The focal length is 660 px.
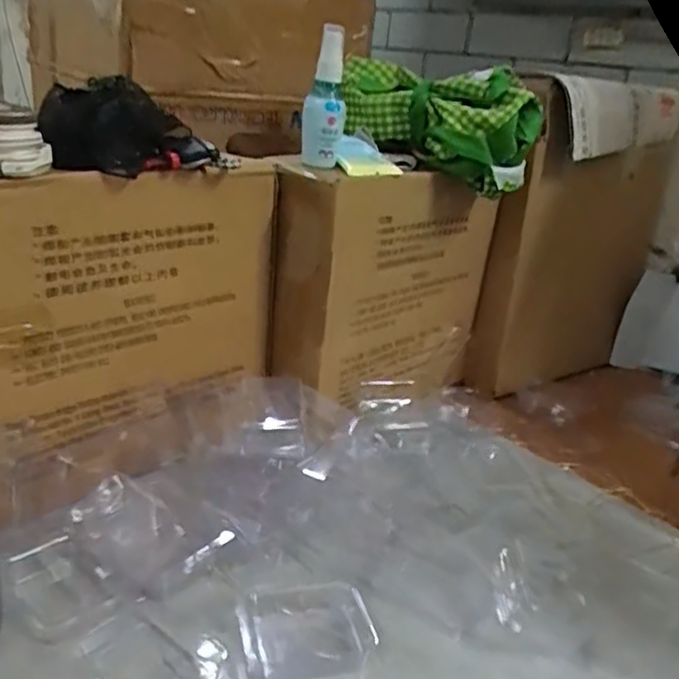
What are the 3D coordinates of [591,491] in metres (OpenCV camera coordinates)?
(0.250, 0.151, 0.655)

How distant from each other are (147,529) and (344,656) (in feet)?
0.575

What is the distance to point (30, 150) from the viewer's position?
441 mm

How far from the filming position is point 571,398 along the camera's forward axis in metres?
0.849

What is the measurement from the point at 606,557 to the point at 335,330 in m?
0.310

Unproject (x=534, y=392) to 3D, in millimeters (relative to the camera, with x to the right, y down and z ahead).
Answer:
(254, 70, 862)

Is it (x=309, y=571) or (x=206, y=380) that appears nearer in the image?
(x=309, y=571)

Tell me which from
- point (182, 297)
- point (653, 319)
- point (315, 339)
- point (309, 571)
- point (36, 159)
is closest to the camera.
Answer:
point (36, 159)

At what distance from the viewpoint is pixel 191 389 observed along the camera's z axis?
60.7cm

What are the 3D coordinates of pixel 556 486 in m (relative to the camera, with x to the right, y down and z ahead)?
(0.215, 0.145, 0.653)

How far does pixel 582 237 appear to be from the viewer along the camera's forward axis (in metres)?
0.807

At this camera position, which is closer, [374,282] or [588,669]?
[588,669]

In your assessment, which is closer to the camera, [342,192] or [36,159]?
[36,159]

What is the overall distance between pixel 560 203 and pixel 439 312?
0.189m

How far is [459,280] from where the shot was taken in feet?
2.482

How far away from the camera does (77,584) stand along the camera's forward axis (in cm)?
48.6

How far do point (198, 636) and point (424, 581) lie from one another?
17.7cm

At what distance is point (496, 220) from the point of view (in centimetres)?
78.3

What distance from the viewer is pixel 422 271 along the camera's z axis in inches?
27.72

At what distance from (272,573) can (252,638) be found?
60 mm

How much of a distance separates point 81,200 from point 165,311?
4.90 inches

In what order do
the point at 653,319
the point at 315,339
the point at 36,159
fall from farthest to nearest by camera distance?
the point at 653,319
the point at 315,339
the point at 36,159

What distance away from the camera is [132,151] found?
1.577 ft
